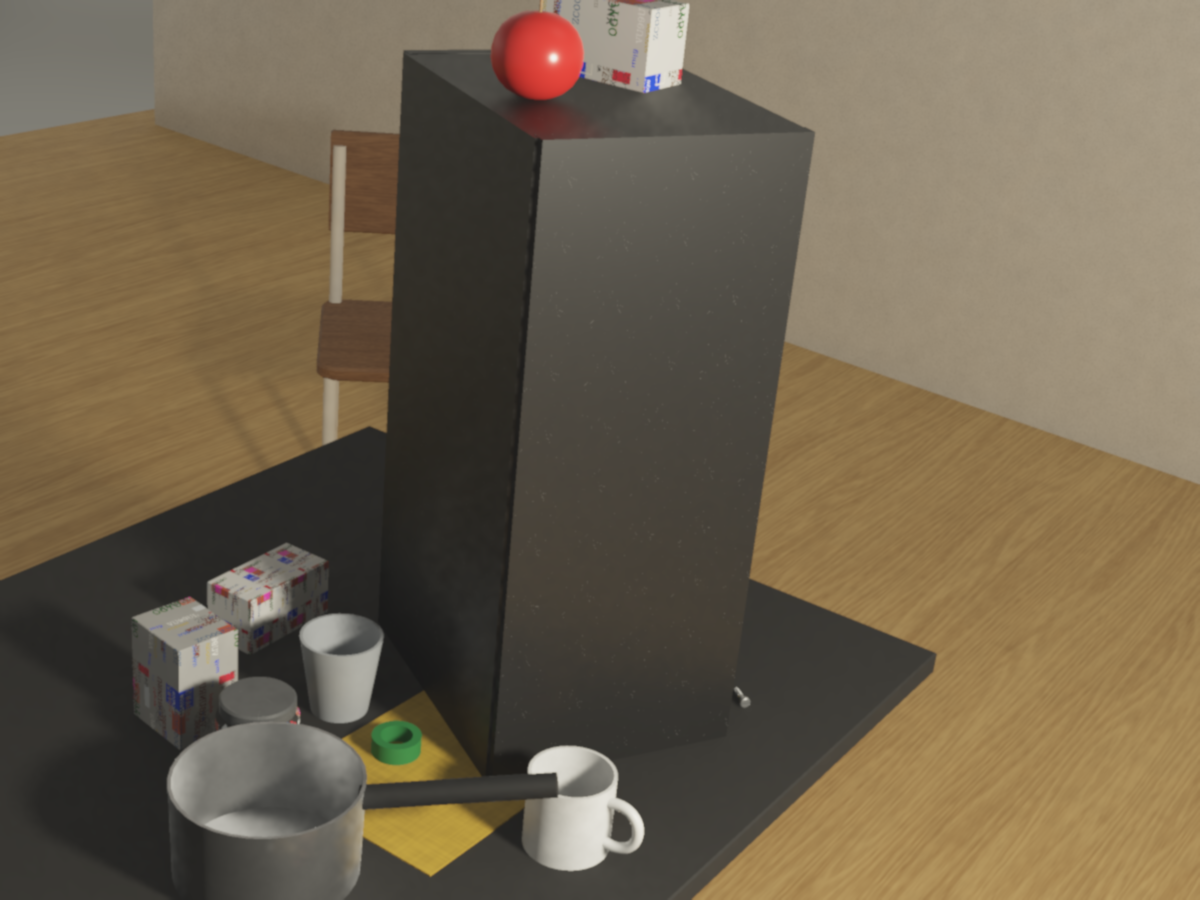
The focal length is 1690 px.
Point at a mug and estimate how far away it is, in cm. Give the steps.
Location: (574, 820)
Opposite edges: (583, 748), (583, 868)
Size in the image = 868 − 748 = 120 px
Physical size ≈ 11.0 cm
Distance from the camera = focal length × physical size / size in the image = 1690 × 11.0 / 120 = 154.9 cm
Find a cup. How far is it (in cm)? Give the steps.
Location: (340, 665)
Opposite edges: (341, 614), (341, 722)
Size in the image = 722 − 614 = 108 px
Physical size ≈ 11.1 cm
Distance from the camera = focal length × physical size / size in the image = 1690 × 11.1 / 108 = 173.7 cm
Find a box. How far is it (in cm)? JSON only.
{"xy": [628, 40], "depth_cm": 155.7}
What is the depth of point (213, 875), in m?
1.410
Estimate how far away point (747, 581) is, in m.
1.674
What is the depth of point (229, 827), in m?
1.538
